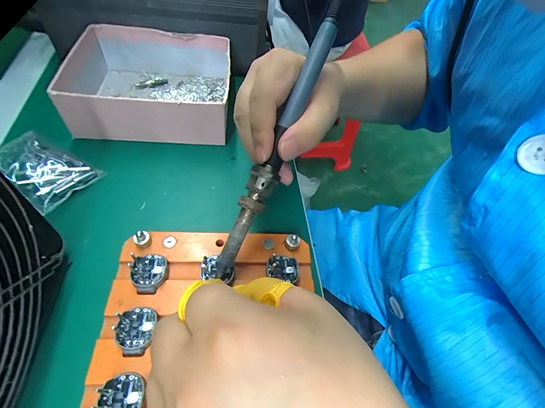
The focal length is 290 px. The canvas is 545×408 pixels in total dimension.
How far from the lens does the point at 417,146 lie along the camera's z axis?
1.306 m

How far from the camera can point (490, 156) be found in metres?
0.180

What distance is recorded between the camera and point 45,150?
0.279 metres

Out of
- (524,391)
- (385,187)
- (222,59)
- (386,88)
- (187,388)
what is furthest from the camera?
(385,187)

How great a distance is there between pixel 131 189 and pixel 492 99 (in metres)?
0.294

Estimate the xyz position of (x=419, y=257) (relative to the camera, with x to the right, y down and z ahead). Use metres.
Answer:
(0.124, 0.045, 0.244)

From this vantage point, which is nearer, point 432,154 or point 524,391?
point 524,391

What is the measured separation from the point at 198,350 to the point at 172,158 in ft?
0.764

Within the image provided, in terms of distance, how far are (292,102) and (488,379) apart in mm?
235

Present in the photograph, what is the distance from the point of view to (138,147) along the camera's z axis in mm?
312

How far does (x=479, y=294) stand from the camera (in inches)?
7.84

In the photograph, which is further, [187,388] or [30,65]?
[30,65]

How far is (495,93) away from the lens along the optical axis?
0.576ft

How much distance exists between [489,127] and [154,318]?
252 millimetres

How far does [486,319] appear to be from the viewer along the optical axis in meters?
0.196

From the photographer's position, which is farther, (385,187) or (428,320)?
(385,187)

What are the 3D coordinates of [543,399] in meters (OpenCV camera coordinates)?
(0.169, 0.122, 0.180)

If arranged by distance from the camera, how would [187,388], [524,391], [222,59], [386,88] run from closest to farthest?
[187,388] → [524,391] → [386,88] → [222,59]

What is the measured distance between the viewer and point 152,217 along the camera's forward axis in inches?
10.49

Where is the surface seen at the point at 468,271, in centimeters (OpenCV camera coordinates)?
(15.2, 5.2, 22.3)

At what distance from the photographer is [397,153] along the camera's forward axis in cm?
125.8

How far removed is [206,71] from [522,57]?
1.069 ft

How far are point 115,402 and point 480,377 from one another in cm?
23.5
